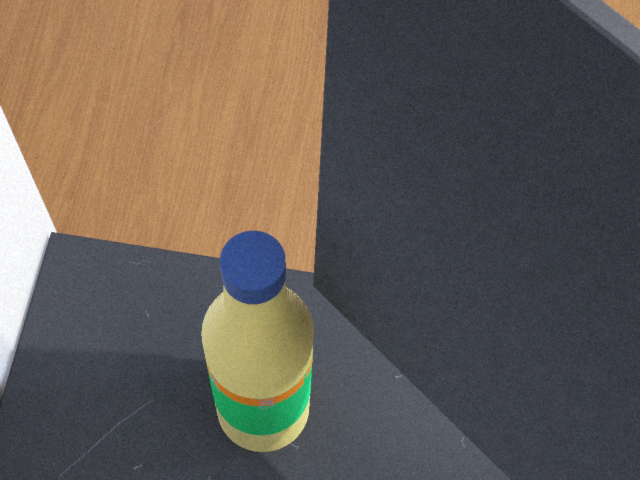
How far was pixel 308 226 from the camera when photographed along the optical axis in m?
1.431

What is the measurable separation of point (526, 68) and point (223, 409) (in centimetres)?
38.1

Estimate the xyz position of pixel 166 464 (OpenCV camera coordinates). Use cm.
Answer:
(-9.7, 14.2, 67.9)

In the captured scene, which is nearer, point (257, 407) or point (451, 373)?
point (451, 373)

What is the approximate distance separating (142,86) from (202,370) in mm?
885

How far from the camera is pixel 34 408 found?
69.2 cm

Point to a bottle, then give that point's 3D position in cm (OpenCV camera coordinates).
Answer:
[258, 346], at (-3.1, 5.3, 53.7)

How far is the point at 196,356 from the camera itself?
0.710 metres

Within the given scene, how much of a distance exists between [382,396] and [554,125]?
42.0cm

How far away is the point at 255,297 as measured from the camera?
0.490 meters

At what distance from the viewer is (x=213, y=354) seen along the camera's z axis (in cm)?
55.9

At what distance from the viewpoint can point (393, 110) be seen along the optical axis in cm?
37.5

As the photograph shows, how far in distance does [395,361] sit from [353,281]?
58 mm

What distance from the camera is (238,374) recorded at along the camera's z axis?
1.821 feet

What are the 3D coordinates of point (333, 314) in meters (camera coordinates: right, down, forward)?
(0.009, 0.050, 0.726)

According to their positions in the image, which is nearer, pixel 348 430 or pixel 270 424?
pixel 270 424

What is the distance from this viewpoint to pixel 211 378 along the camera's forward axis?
0.599 meters

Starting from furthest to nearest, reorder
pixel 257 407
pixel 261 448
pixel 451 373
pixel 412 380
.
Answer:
pixel 261 448 → pixel 257 407 → pixel 412 380 → pixel 451 373
